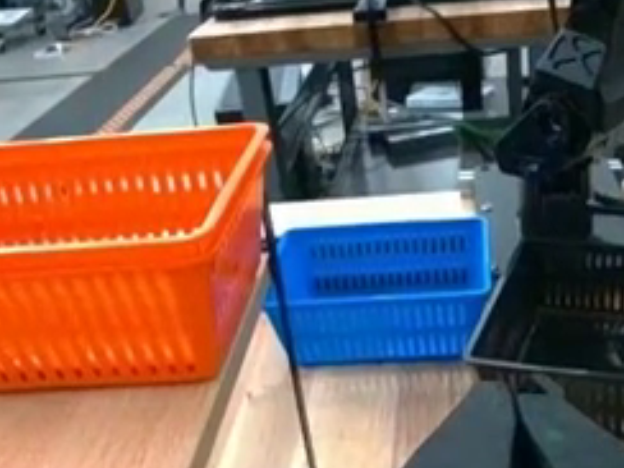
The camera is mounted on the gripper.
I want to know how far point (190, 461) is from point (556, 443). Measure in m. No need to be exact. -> 0.22 m
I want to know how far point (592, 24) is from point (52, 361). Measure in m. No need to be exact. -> 0.38 m
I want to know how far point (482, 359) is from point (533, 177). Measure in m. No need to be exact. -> 0.19 m
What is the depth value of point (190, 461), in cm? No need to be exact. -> 28 cm
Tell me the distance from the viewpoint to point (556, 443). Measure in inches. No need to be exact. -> 3 in
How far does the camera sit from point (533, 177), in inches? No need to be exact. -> 23 in
